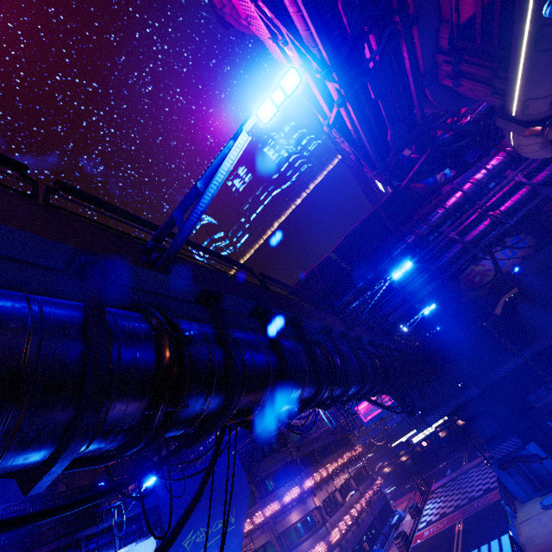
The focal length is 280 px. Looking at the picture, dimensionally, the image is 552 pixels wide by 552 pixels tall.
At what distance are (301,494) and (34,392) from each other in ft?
112

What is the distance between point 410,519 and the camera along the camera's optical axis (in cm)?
3419

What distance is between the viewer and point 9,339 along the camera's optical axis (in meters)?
2.34

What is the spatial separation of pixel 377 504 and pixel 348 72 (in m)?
47.1

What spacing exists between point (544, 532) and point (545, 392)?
10029 mm

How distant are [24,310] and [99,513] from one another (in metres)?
15.6

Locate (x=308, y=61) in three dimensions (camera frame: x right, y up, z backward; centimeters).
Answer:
(106, 700, -902)

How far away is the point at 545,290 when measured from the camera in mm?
23969

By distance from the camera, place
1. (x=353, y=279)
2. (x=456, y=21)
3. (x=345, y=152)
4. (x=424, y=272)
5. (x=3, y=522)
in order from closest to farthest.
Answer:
(x=3, y=522) < (x=456, y=21) < (x=424, y=272) < (x=353, y=279) < (x=345, y=152)

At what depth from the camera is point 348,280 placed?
22.1 metres

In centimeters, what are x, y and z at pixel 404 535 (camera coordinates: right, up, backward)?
(1336, -2704, -2880)

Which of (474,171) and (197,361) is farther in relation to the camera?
(474,171)

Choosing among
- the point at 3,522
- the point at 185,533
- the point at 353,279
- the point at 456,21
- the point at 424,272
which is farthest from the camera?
the point at 353,279

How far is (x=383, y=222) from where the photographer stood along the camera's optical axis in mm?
19078

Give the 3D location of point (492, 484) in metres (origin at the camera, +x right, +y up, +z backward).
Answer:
(22.85, -22.03, -29.19)

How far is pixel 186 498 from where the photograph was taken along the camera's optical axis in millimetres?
17172

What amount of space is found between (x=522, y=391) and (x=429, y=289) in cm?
1623

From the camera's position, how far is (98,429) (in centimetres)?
286

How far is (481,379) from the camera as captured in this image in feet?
83.4

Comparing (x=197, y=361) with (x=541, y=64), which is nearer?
(x=197, y=361)

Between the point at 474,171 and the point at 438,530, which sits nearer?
the point at 474,171

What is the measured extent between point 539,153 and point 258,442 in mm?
26032

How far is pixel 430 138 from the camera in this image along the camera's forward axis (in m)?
11.8
